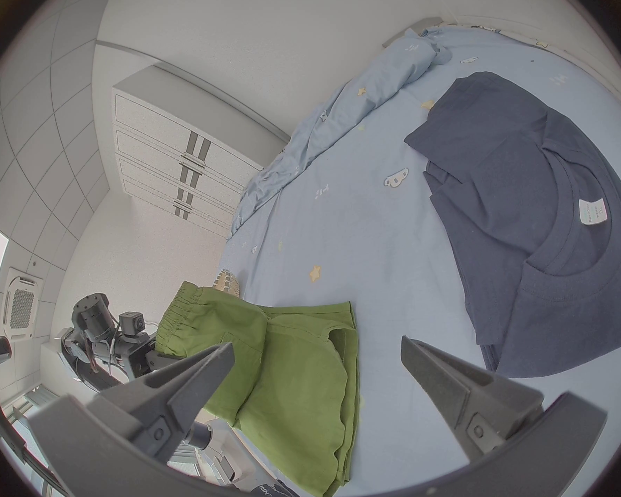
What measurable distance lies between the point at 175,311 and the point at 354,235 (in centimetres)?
31.9

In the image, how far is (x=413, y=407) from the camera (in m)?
0.132

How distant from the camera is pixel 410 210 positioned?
0.246 m

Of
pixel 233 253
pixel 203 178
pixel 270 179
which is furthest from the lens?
pixel 203 178

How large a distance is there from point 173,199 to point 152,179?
356mm

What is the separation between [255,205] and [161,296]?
269.1 centimetres

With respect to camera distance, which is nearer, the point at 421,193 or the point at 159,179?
the point at 421,193

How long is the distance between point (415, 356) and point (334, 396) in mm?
190

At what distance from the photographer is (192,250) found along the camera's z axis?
2.393 metres

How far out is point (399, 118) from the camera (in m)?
0.349

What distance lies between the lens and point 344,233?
0.344 metres

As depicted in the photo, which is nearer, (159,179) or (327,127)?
(327,127)

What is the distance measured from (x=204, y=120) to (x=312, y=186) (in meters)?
1.290

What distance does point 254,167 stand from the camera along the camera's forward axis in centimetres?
139.0

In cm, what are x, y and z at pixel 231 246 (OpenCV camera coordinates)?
(-54.9, -1.8, 120.1)

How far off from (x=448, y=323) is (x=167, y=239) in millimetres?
3022

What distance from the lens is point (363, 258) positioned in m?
0.283

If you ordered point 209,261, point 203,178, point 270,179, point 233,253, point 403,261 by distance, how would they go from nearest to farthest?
point 403,261 < point 270,179 < point 233,253 < point 203,178 < point 209,261

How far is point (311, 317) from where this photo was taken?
0.277 m

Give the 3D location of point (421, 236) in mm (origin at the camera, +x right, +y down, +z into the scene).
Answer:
(148, -17, 217)

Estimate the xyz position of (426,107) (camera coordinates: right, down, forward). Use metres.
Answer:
(0.248, -0.309, 0.290)

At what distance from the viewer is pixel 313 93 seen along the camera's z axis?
3.984ft

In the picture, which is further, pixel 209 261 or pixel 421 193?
pixel 209 261
